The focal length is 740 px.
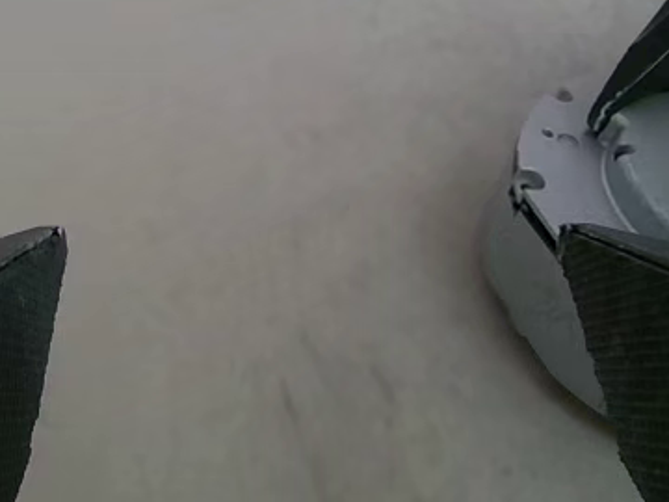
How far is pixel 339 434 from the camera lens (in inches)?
5.99

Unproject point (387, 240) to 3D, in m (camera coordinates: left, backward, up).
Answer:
(-0.013, -0.187, 0.003)

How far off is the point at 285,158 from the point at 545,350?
80 millimetres

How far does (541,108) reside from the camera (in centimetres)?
18.0

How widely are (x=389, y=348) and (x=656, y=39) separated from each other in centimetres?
9.5

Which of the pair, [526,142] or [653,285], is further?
[526,142]

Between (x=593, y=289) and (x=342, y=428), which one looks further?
(x=342, y=428)

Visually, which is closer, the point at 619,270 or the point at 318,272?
the point at 619,270

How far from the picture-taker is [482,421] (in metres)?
0.16

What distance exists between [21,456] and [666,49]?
16.1 cm

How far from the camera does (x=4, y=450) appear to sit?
2.93 inches

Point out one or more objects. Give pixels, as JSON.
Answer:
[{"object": "housing", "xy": [541, 294]}]

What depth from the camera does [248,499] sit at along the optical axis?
14.1cm

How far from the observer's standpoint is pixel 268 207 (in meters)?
0.19

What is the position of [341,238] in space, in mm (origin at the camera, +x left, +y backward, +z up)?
(-1, -185, 3)

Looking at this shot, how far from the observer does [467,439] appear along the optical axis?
0.16m

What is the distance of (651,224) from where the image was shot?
0.16m

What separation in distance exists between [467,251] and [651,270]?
0.10 metres
